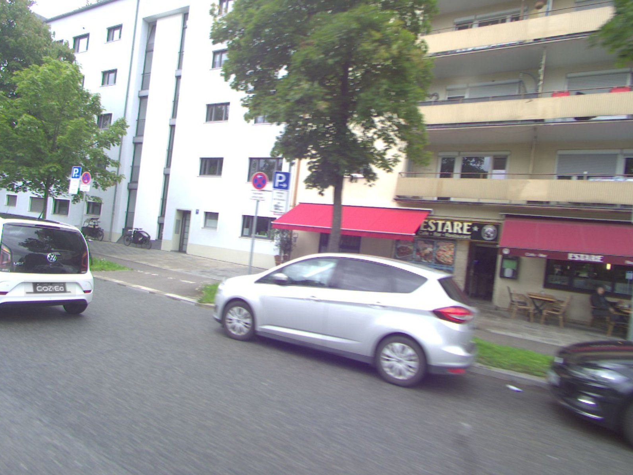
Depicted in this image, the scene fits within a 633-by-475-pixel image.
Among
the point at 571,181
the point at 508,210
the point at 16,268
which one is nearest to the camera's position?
the point at 16,268

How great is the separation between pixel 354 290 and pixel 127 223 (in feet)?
75.9

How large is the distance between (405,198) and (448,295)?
10.9 m

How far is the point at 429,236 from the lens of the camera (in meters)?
15.9

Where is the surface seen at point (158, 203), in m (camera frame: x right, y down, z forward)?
(-9.61, -1.98, 23.21)

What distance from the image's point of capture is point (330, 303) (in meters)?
5.59

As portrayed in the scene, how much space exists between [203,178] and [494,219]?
14.5 metres

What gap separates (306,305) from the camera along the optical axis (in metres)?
5.76

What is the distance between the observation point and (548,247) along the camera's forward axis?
11.9m

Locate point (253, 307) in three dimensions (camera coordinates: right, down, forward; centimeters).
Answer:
(-100, 106, 610)

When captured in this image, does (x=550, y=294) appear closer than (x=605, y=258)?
No

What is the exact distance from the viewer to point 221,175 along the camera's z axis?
68.7 feet

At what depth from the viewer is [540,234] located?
12767 millimetres

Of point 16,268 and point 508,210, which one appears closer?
point 16,268

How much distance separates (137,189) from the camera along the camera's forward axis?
78.9 feet

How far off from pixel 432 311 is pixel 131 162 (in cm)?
2442

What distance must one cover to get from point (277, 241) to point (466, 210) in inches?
332

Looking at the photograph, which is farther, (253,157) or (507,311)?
(253,157)

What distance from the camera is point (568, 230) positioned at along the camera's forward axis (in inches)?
505

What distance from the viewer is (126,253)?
1824 cm

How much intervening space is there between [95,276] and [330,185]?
15.9 ft

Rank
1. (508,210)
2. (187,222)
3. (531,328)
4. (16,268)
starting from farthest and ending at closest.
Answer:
(187,222), (508,210), (531,328), (16,268)

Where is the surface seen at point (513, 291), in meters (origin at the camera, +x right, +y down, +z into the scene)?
(6.92, 1.86, 14.15)
